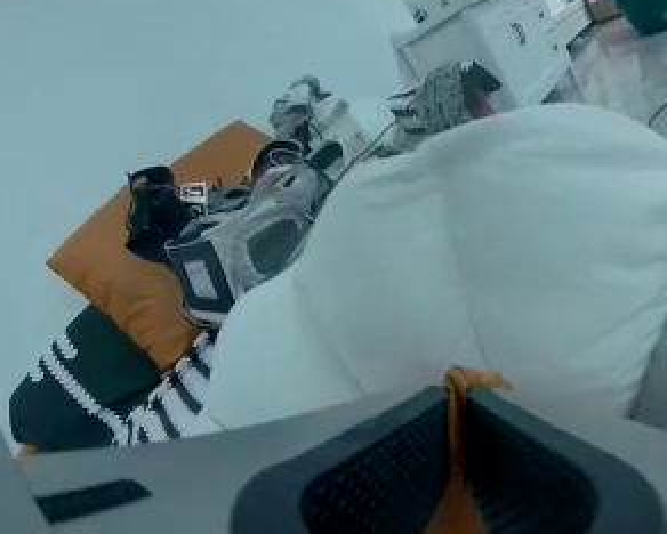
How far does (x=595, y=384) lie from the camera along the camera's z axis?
22.3cm

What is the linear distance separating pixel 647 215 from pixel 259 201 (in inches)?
24.06

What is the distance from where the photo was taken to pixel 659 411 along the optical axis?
7.15 inches

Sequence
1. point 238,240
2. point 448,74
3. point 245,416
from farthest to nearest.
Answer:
point 448,74, point 238,240, point 245,416

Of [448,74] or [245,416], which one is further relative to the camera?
[448,74]

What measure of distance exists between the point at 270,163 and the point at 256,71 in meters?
0.53

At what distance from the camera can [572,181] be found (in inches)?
8.22

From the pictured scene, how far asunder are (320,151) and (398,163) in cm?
60.4

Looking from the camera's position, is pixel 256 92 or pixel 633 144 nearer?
pixel 633 144

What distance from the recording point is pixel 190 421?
667mm

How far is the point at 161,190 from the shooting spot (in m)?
0.86

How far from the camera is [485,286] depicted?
291 millimetres

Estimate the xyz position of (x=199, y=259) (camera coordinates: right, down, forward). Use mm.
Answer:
(-259, -12, 701)

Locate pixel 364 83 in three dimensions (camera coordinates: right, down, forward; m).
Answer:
(0.100, -0.841, 1.475)

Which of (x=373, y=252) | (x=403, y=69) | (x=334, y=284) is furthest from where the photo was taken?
(x=403, y=69)

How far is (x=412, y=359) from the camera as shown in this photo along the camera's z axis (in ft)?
1.18

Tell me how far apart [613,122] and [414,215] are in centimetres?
20.8

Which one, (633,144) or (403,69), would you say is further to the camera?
(403,69)

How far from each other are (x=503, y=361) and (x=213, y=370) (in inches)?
16.25

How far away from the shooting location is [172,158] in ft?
3.83

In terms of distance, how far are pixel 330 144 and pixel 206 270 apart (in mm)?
436

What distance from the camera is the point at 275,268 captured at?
688mm

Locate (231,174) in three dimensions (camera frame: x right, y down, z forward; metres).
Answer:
(-0.322, -0.274, 1.089)
